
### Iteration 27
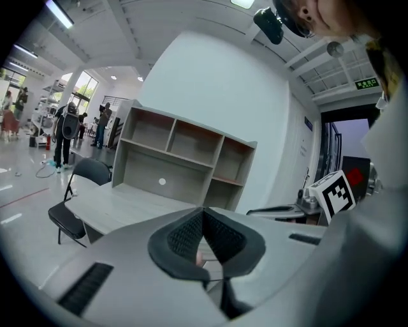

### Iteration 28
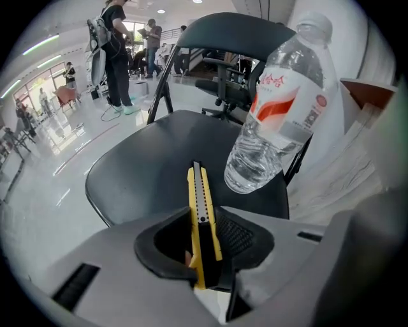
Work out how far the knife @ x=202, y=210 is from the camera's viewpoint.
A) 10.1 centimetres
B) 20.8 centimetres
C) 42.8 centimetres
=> A) 10.1 centimetres
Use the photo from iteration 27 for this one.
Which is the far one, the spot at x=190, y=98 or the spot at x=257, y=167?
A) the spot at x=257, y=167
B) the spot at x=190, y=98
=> A) the spot at x=257, y=167
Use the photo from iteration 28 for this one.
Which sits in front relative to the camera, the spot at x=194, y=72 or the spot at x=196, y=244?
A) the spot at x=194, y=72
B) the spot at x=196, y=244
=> B) the spot at x=196, y=244
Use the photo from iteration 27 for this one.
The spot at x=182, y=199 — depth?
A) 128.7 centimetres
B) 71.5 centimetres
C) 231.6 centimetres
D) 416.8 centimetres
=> B) 71.5 centimetres
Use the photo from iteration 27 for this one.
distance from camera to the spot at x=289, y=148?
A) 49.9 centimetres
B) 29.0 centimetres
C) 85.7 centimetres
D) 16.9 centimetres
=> C) 85.7 centimetres
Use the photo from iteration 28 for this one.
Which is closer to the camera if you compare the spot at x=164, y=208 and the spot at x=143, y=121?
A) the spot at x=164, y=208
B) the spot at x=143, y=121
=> A) the spot at x=164, y=208
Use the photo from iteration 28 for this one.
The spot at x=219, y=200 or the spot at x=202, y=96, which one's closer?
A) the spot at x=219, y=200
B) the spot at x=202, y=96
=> A) the spot at x=219, y=200
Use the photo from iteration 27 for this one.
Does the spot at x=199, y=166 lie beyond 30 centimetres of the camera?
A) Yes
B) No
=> A) Yes
